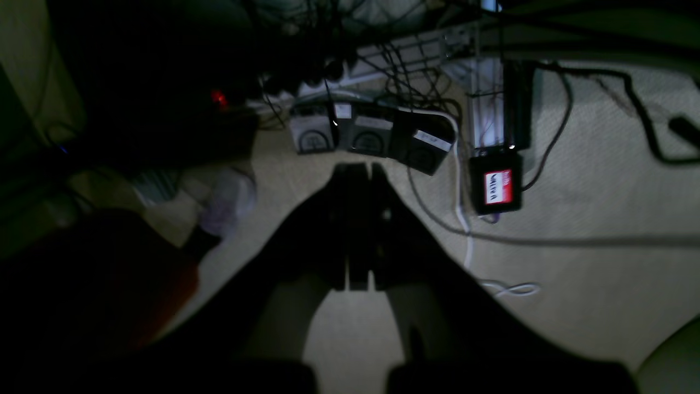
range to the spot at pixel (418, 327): 7.4 centimetres
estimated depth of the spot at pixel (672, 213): 53.1 centimetres
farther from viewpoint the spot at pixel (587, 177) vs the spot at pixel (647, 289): The spot at pixel (647, 289)
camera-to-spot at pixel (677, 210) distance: 52.8 centimetres
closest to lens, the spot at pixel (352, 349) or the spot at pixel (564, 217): The spot at pixel (564, 217)
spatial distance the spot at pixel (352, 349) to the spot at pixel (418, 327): 75.4 centimetres
